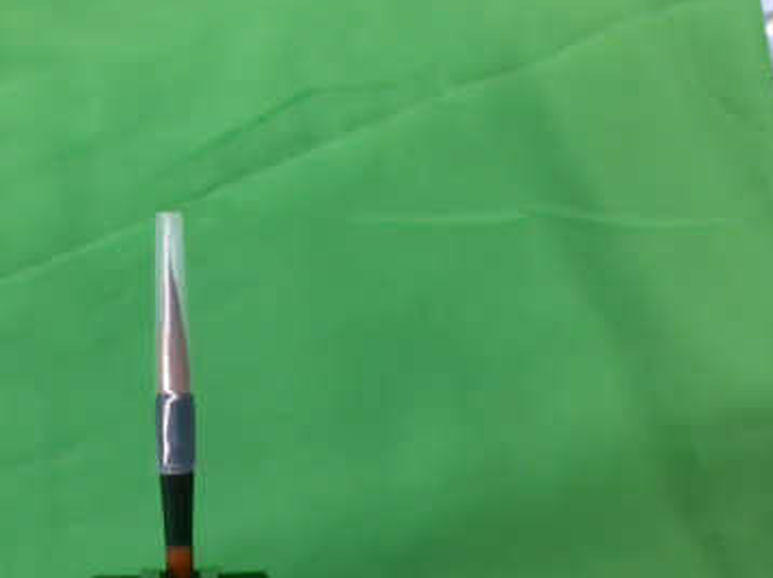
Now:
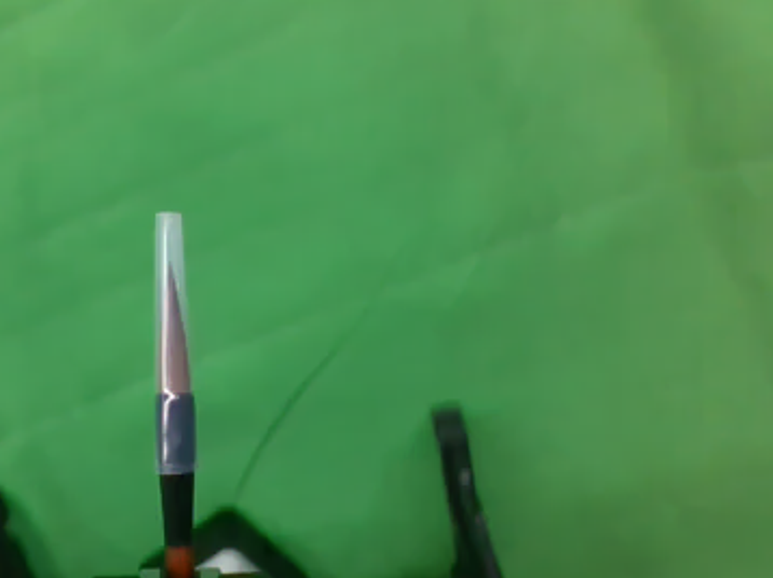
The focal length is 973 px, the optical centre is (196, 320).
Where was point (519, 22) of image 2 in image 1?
[458, 306]
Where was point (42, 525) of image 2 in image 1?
out of view
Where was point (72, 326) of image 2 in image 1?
[26, 556]
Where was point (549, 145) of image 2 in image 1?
[493, 412]
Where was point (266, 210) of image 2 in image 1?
[214, 460]
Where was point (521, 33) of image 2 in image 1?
[460, 316]
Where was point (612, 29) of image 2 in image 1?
[551, 314]
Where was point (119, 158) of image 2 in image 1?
[68, 413]
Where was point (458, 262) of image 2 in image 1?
[406, 509]
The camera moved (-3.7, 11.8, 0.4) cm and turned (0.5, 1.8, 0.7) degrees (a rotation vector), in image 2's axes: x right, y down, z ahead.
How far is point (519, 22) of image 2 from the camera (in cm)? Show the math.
Same point in image 1: (458, 306)
Lens distortion: small
With the camera's turn undone = (458, 306) rotated by (-0.5, -1.8, -0.7) degrees = (425, 312)
Parallax in y = 312 - 22 = 290 px
Pixels from centre = 312 - 320 = -8 px
Depth = (focal length × move down - pixels from centre × move ahead) / parallax = (973 × 11.8 - (-8) × 0.4) / 290 = (11481.4 - (-3.2)) / 290 = 11484.6 / 290 = 39.6 cm
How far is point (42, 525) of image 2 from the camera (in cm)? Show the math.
Same point in image 1: out of view, so can't triangulate
Estimated depth ≈ 53.0 cm
